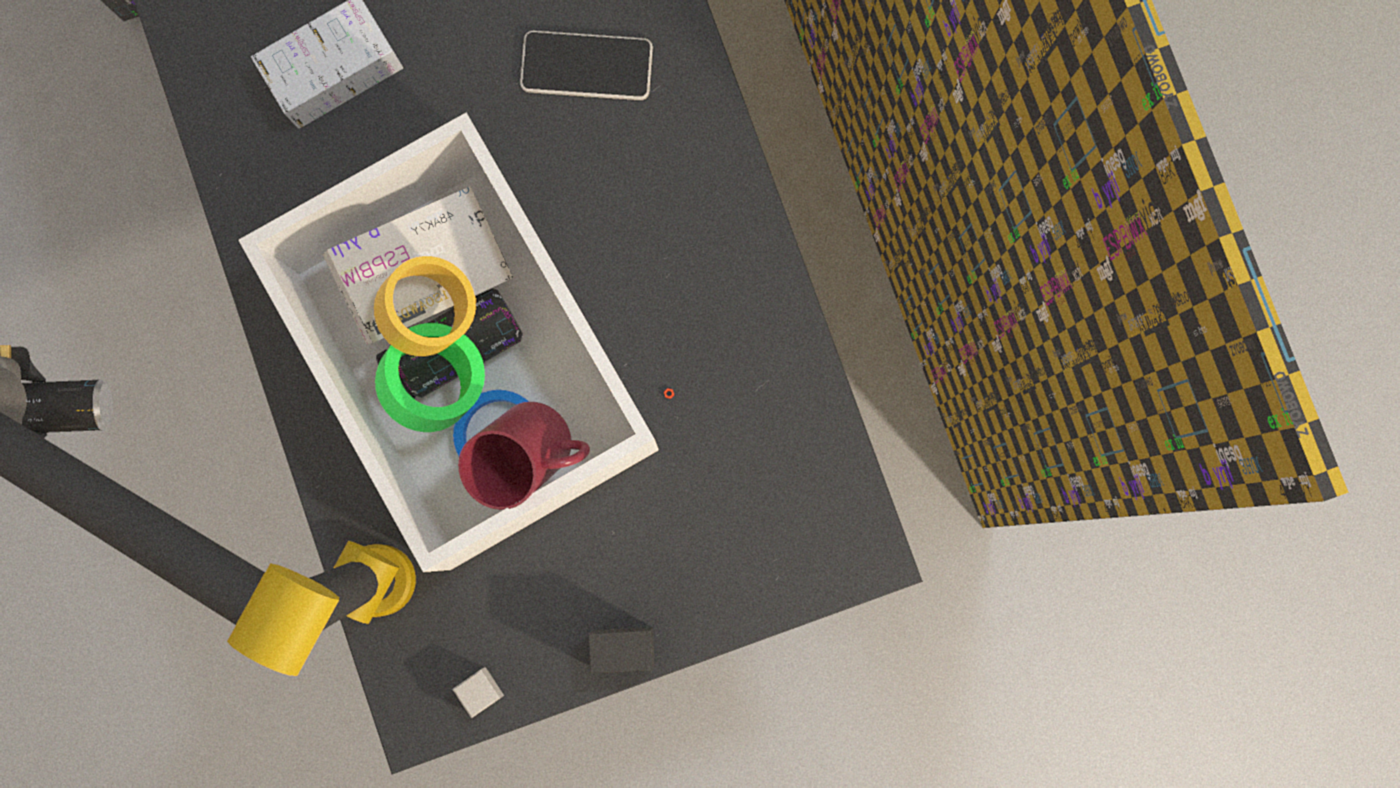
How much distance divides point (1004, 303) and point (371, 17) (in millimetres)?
816

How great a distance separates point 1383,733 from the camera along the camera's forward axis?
2.538 meters

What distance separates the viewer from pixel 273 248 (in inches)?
62.66

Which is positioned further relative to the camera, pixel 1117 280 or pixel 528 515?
pixel 528 515

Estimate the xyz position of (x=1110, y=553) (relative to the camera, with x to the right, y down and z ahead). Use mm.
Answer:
(677, 263, 2567)

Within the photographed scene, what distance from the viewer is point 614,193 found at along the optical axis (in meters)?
1.732

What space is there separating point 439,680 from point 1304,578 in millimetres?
1553

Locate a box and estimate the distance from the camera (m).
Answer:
(326,62), 1.683 m

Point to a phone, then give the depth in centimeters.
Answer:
[586,65], 173.8 centimeters

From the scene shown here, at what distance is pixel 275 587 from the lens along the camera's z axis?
1133mm

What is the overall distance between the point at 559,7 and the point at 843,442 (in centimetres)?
58.3

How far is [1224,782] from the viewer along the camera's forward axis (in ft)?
8.301

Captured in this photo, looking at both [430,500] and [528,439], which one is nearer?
[528,439]

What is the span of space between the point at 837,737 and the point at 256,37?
4.713 feet

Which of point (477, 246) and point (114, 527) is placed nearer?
point (114, 527)

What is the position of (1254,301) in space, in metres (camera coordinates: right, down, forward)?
(0.421, -0.070, 1.183)

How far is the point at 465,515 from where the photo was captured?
1693 millimetres

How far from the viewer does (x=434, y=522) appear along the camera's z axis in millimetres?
1668

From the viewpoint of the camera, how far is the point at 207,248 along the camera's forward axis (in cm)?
261.6
